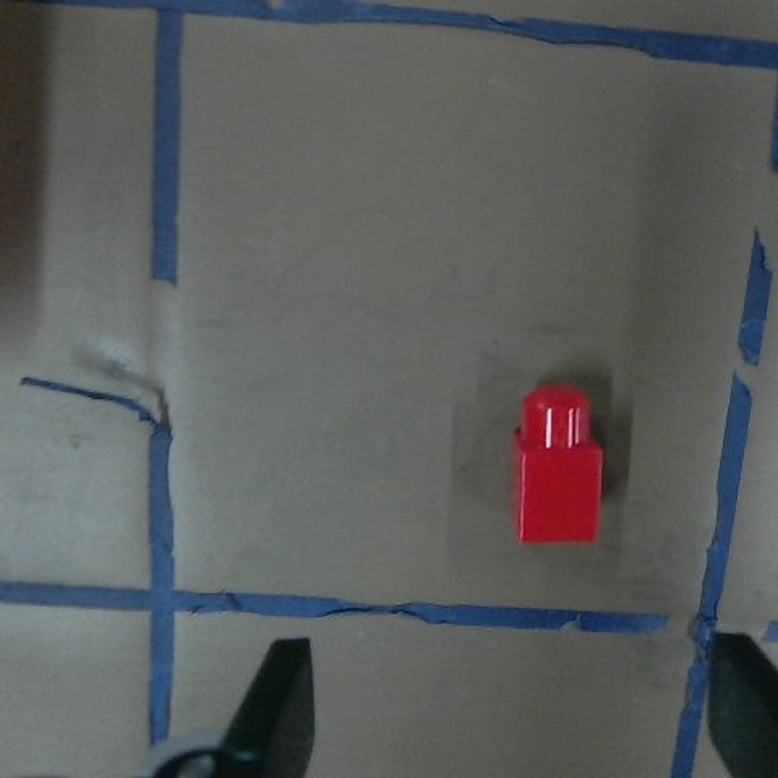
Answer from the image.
- How far is the red block from where the picture was taken?
- 285 mm.
- For this frame, decide whether the end effector is aligned with the red block to within 20 mm. Return a boolean.
- False
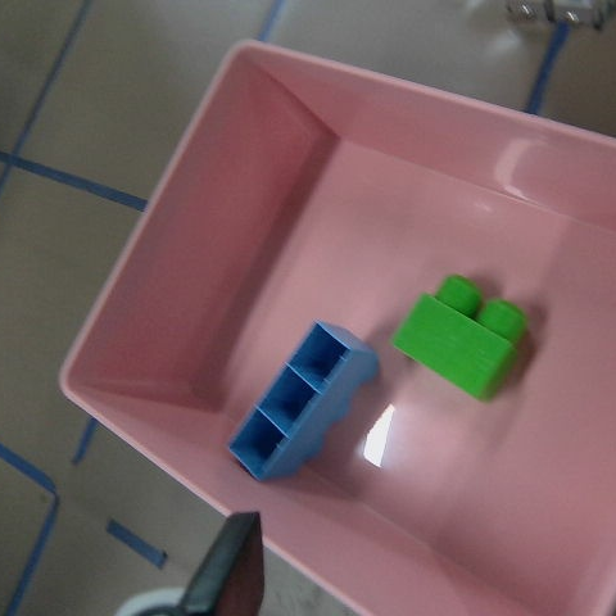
- How far is the blue block from where the picture was taken?
- 378 mm.
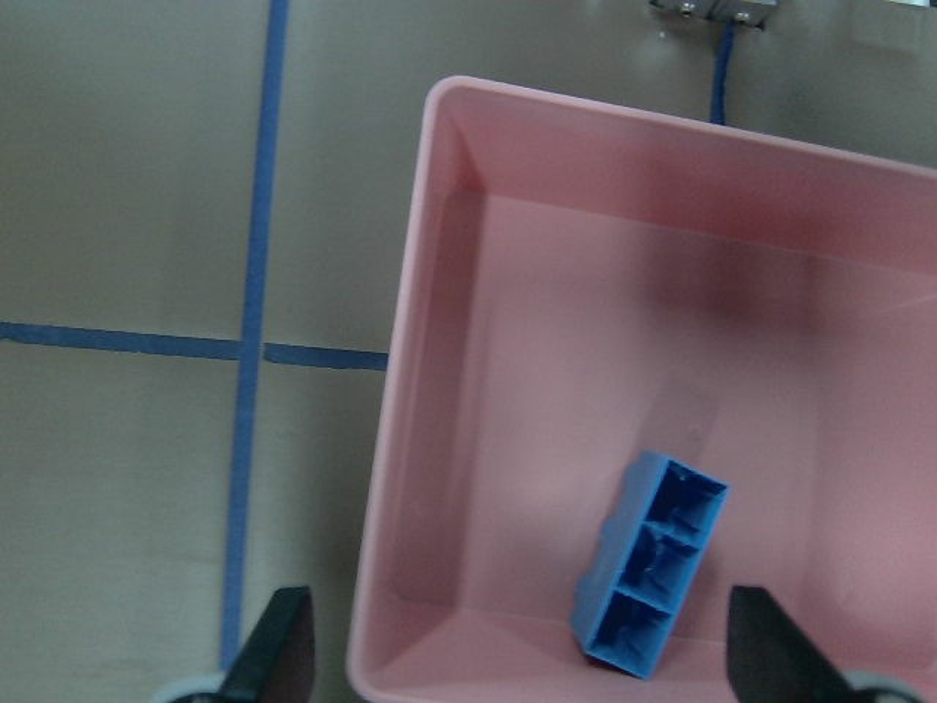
- How far is the blue block from where the picture was taken?
- 318 mm.
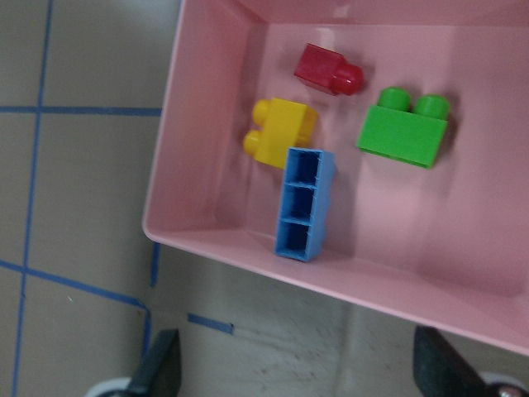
- How far is the red block at (324, 69) from where the picture was taken?
- 348 mm.
